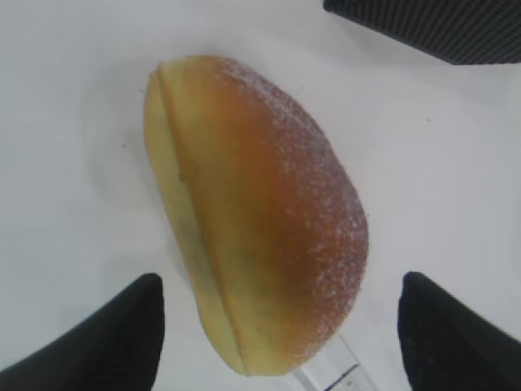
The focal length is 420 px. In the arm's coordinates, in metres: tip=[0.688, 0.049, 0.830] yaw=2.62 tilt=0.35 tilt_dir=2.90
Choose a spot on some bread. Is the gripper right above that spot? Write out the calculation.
Bread: pixel (263, 207)
Where the gripper would land: (278, 296)
Error right in the image ≈ -0.005 m
Error up in the image ≈ 0.028 m
Image right, in the arm's axes = (cos(yaw), sin(yaw)) = (cos(2.62), sin(2.62)) = (-0.867, 0.498)
Image up, in the arm's axes = (-sin(yaw), cos(yaw)) = (-0.498, -0.867)
Move = error right × image right + error up × image up = -0.005 × (-0.867, 0.498) + 0.028 × (-0.498, -0.867) = (-0.010, -0.027) m
Target = tip + move = (0.688, 0.049) + (-0.010, -0.027) = (0.678, 0.022) m
Distance to move = √((-0.010)² + (-0.027)²) = 0.029 m
Lined up (within 0.02 m)? 0.029 ≥ 0.02, so no
